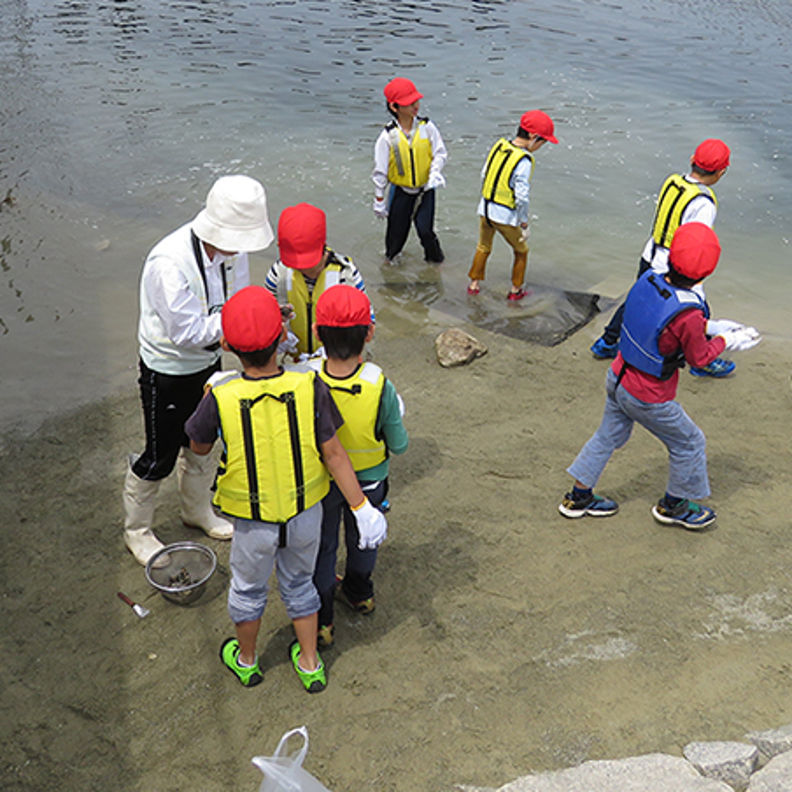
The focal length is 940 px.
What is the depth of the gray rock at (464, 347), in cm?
698.0
